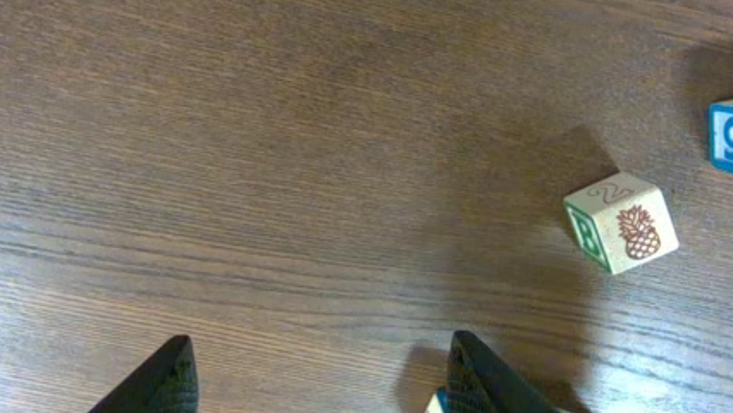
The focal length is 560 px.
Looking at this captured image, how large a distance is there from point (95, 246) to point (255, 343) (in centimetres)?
8.9

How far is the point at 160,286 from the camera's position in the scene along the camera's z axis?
0.859 ft

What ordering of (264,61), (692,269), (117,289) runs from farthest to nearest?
(692,269), (117,289), (264,61)

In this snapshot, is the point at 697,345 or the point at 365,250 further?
the point at 697,345

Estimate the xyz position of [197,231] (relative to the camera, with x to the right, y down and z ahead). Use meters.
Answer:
(-0.079, 0.011, 0.256)

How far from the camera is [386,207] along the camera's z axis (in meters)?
0.263

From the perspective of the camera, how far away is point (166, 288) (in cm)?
26.2

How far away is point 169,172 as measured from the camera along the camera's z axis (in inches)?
9.76

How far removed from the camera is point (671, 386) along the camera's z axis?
1.001 feet

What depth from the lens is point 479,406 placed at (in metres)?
0.080

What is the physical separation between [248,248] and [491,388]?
199 millimetres

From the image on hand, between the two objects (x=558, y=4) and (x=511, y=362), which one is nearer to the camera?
(x=558, y=4)

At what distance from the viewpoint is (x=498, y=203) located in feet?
0.879

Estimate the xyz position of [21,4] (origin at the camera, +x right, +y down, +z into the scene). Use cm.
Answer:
(-14.7, -8.6, 22.2)

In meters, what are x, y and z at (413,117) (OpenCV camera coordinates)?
(0.021, -0.040, 0.253)

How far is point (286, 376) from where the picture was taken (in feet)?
0.922

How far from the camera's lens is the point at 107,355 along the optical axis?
0.268m

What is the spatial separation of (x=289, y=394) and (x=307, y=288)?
5.8 centimetres

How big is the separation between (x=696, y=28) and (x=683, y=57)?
0.014 metres

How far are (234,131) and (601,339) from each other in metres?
0.208

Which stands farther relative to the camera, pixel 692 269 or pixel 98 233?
pixel 692 269

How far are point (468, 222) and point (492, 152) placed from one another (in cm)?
3.5

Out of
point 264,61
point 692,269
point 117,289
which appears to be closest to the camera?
point 264,61
